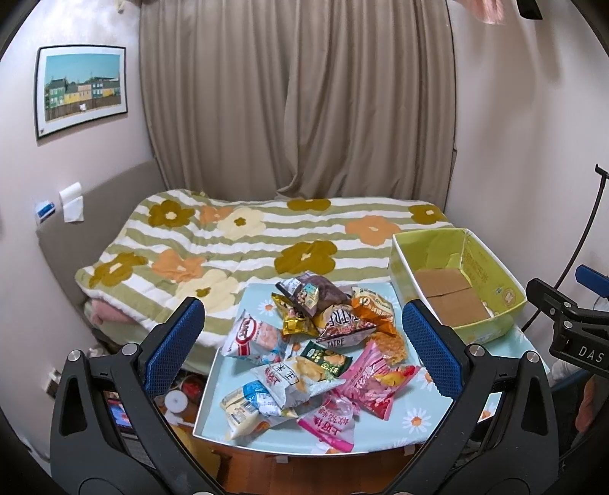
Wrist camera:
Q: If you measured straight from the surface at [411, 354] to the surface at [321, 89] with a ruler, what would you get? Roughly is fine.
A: Straight line: 137 cm.
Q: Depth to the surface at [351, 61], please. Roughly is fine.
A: Approximately 115 cm.
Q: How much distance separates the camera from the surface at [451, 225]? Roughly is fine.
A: Somewhere near 113 cm.
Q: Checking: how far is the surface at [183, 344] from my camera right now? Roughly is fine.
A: Around 9 cm.
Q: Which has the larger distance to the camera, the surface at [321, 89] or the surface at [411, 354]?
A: The surface at [321, 89], by depth.
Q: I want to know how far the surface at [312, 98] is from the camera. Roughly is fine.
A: 124 cm, roughly.
